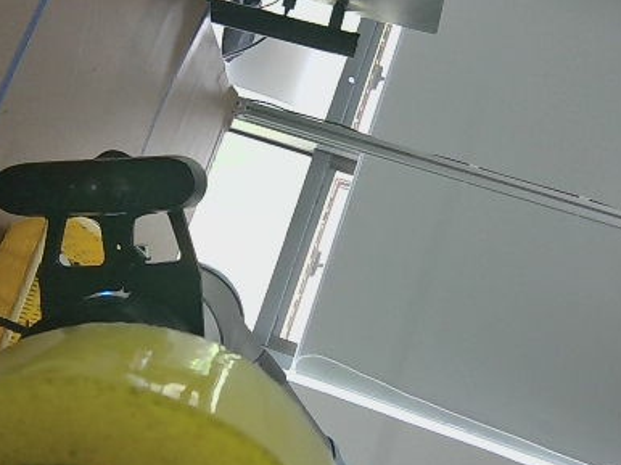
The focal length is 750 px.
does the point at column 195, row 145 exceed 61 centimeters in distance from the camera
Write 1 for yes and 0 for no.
1
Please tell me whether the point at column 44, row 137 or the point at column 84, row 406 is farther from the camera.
point at column 44, row 137
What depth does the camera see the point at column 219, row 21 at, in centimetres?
120.9
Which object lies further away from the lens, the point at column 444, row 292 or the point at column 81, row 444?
point at column 444, row 292
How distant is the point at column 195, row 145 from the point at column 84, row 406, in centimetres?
120.9
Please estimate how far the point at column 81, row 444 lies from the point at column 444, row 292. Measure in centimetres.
240.1
